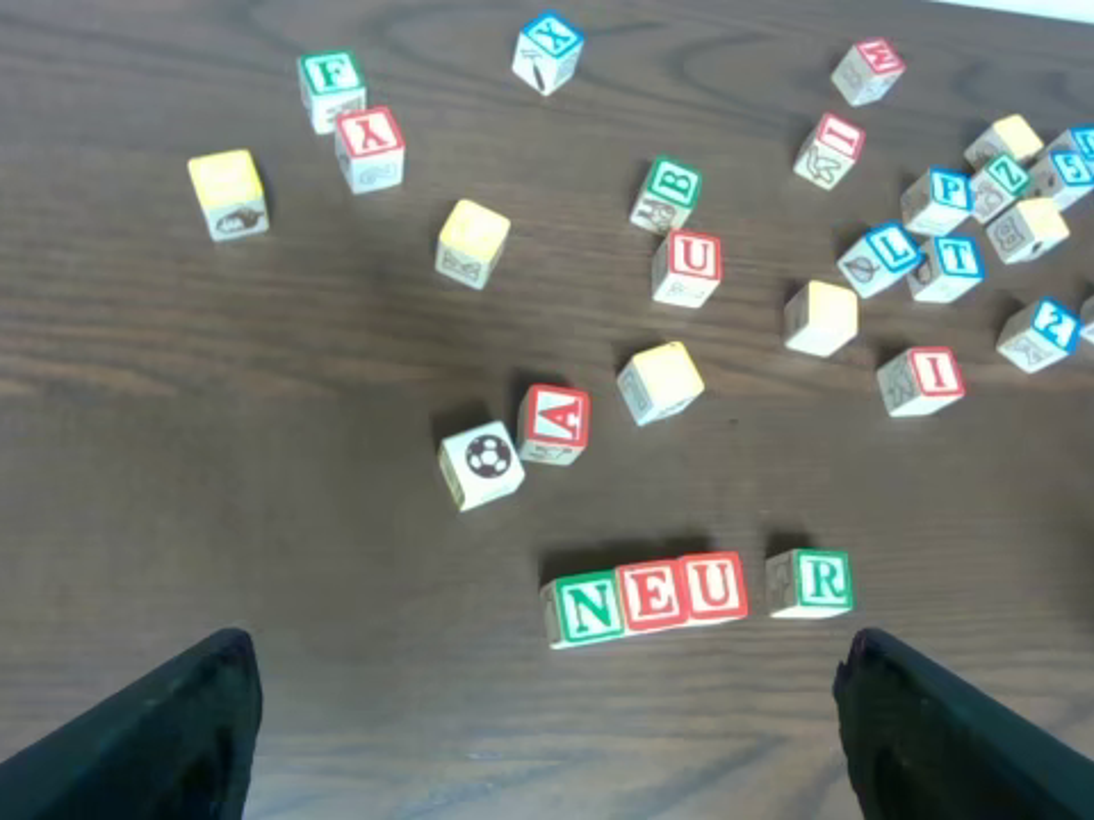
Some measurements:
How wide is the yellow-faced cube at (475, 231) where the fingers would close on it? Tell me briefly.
Around 3.2cm, I'd say.

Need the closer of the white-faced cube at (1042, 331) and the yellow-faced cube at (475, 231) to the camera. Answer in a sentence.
The nearer one is the yellow-faced cube.

